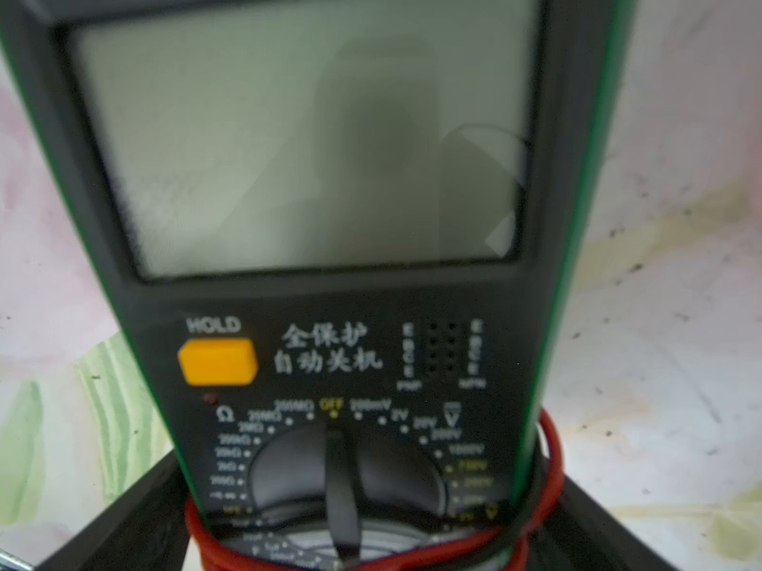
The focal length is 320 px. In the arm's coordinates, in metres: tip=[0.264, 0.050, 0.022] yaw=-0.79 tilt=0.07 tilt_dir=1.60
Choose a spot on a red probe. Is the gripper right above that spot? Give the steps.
Red probe: at (460, 546)
Going straight down, the gripper lands at: (353, 422)
Error right in the picture ≈ 0.025 m
Error up in the picture ≈ 0.009 m, ignoring height (the point only appears below the landing spot because of the viewpoint)
Picture right, in the arm's axes = (cos(yaw), sin(yaw)) = (cos(-0.79), sin(-0.79)) = (0.704, -0.710)
Picture up, in the arm's axes = (-sin(yaw), cos(yaw)) = (0.710, 0.704)
Move = error right × picture right + error up × picture up = 0.025 × (0.704, -0.710) + 0.009 × (0.710, 0.704) = (0.024, -0.011) m
New position = tip + move = (0.264, 0.050) + (0.024, -0.011) = (0.288, 0.039) m
Distance to move = √(0.024² + (-0.011)²) = 0.026 m
Lined up (within 0.02 m)? 0.026 ≥ 0.02, so no
